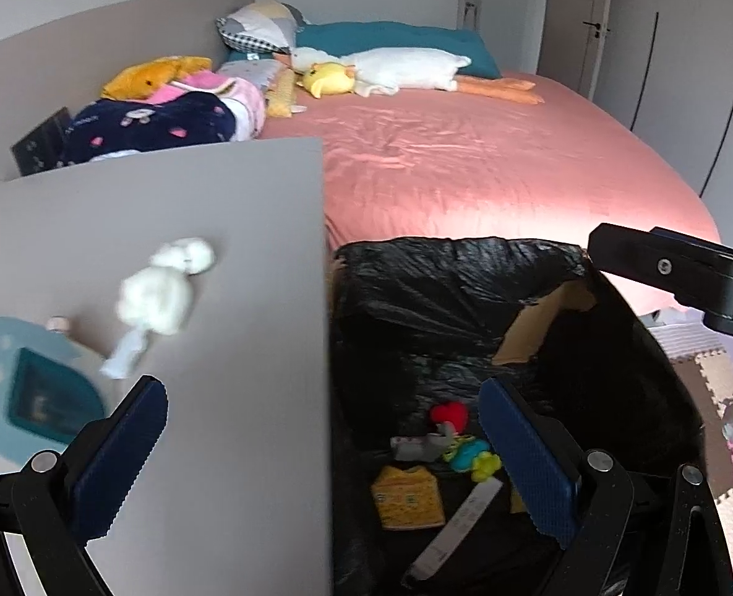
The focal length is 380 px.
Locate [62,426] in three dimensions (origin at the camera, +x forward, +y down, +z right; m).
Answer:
(0.130, 0.064, -0.141)

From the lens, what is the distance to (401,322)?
44.9cm

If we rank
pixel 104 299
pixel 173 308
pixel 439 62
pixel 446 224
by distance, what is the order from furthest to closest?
pixel 439 62
pixel 446 224
pixel 104 299
pixel 173 308

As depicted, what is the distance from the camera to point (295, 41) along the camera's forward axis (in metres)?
1.513

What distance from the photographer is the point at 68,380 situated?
147mm

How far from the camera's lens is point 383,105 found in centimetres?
124.6

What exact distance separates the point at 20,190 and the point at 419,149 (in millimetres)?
952

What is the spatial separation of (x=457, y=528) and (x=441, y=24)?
10.332 ft

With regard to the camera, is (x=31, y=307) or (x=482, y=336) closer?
(x=31, y=307)

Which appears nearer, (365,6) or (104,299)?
(104,299)

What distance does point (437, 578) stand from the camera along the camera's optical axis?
1.065ft

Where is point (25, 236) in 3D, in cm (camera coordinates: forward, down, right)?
(26.3, -5.9, -33.9)

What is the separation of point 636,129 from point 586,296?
236.6cm

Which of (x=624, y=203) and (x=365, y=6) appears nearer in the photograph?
(x=624, y=203)

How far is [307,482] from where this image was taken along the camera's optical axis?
15.7 centimetres

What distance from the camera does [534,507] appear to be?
0.073 m

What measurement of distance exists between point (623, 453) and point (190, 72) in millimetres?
1030

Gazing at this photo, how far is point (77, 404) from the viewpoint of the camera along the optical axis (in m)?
0.145

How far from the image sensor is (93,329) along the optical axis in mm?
200

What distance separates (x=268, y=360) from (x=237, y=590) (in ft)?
0.398

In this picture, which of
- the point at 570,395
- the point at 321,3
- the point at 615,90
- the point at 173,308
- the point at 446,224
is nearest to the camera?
the point at 173,308

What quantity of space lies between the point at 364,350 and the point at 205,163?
0.271 metres

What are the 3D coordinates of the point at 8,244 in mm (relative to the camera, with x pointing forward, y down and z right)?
(254, -51, -357)
